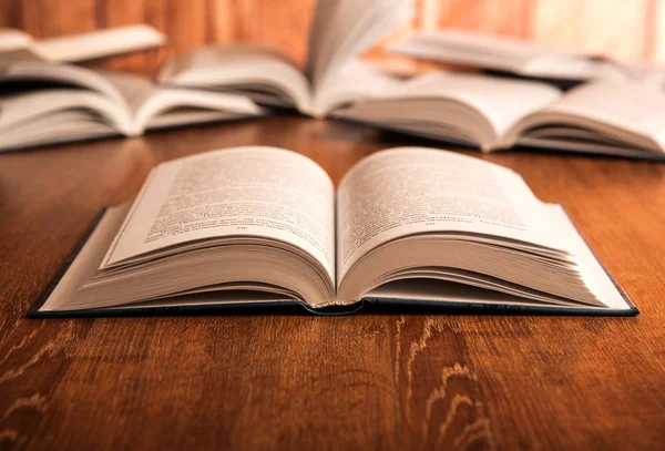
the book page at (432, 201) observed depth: 66.0 centimetres
